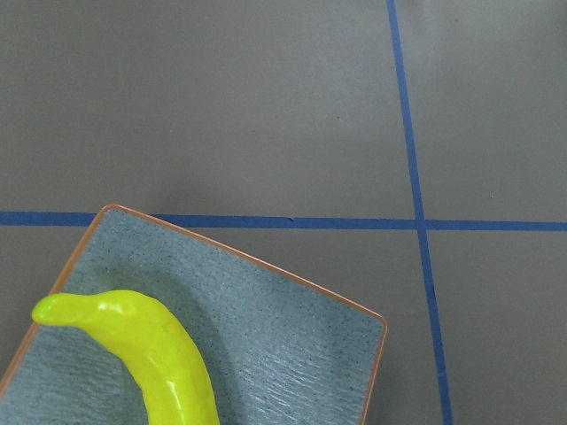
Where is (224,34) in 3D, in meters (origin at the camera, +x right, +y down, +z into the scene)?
(-0.054, -0.165, 0.379)

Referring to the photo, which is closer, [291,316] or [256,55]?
[291,316]

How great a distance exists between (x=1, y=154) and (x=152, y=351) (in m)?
0.19

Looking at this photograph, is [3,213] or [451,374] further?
[451,374]

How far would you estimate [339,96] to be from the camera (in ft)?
1.33

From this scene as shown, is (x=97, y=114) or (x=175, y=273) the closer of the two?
(x=175, y=273)

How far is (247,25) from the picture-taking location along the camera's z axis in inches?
15.35

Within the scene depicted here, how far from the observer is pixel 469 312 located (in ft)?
1.31

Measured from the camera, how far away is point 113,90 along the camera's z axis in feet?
1.09

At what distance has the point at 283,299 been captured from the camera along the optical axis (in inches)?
11.08

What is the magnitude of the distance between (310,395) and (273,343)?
0.04m

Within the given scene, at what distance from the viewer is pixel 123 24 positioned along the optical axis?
1.147 ft

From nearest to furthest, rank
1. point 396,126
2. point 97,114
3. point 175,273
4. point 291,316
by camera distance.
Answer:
point 175,273 → point 291,316 → point 97,114 → point 396,126

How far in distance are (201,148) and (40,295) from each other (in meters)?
0.16

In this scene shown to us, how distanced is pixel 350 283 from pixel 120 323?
207 mm

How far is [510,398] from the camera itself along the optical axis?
1.285 ft

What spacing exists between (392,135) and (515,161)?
0.16 metres

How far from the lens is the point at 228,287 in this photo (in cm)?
27.1

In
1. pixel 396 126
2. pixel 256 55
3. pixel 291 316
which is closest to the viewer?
pixel 291 316

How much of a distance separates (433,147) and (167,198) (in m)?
0.28

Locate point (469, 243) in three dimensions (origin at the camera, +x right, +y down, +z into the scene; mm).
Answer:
(190, 29, 418)

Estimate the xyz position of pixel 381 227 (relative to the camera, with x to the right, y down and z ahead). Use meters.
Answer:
(0.092, 0.012, 0.388)

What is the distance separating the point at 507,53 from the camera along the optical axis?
0.50 m
